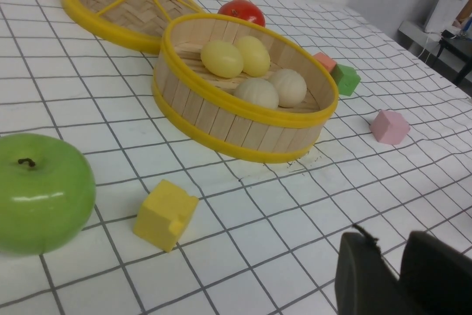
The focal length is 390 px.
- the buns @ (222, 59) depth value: 46cm
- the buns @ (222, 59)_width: 5cm
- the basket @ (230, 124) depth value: 40cm
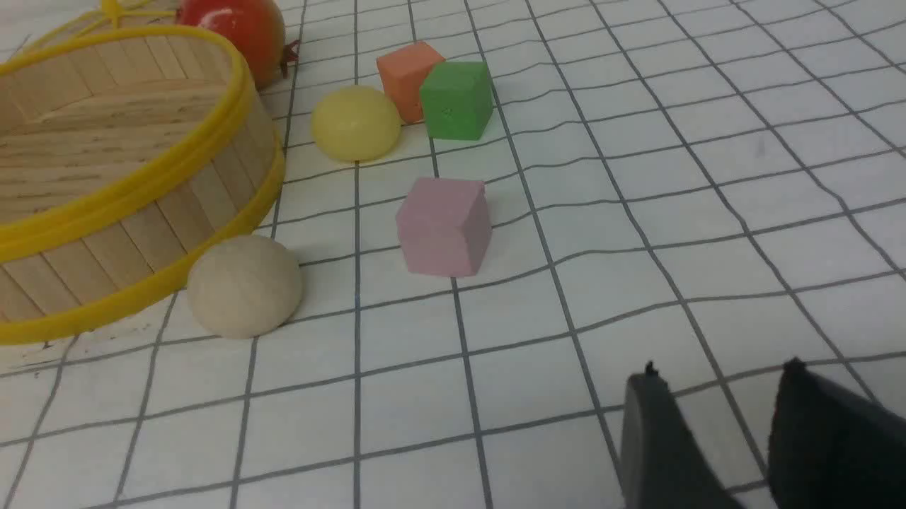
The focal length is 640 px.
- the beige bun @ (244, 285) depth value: 30cm
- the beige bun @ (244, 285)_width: 5cm
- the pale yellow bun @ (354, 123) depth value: 40cm
